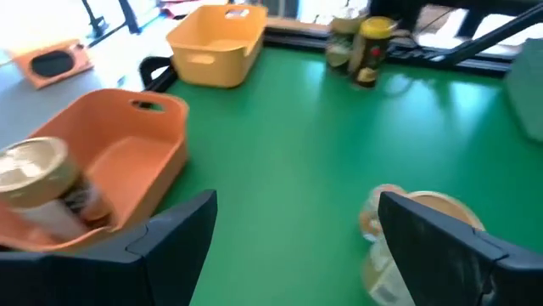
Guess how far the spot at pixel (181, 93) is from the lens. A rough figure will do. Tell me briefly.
The camera is 48cm from the spot at pixel (181, 93).
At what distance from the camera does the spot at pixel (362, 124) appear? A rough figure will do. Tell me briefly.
Depth: 42cm.
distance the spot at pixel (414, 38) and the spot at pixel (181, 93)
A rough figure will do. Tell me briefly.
It comes to 48cm.
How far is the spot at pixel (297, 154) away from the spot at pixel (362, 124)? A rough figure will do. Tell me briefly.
My estimate is 12cm.
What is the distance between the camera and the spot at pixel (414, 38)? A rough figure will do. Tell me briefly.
It's 56cm away.
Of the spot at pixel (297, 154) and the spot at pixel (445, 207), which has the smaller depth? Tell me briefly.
The spot at pixel (445, 207) is closest.
